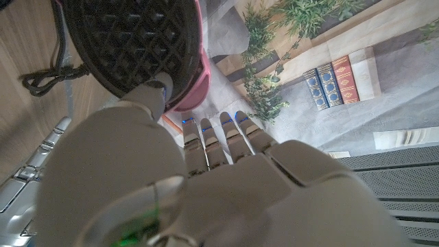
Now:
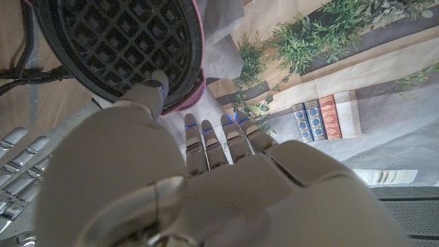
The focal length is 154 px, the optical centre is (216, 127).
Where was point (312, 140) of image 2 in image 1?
[327, 107]
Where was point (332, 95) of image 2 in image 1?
[346, 55]
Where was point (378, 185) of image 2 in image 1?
[403, 147]
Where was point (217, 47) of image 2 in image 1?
[223, 22]
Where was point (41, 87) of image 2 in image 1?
[74, 82]
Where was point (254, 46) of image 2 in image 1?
[260, 14]
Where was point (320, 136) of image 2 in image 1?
[336, 102]
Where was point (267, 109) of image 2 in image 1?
[278, 80]
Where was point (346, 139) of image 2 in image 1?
[365, 101]
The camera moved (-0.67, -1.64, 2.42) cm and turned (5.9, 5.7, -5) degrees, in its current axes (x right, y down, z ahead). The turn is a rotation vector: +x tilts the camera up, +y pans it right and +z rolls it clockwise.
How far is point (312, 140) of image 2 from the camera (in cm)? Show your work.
Same point in image 1: (327, 107)
Lens distortion: small
Without the rotation = (327, 107) rotated by (-5.9, -5.7, 5) degrees = (305, 132)
Shift in y = 132 - 140 = -8 px, too small to triangulate
Estimated depth ~ 47.8 cm
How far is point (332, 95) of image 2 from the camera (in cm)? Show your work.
Same point in image 1: (346, 55)
Lens distortion: small, but non-square pixels can throw off triangulation
Estimated depth ~ 37.3 cm
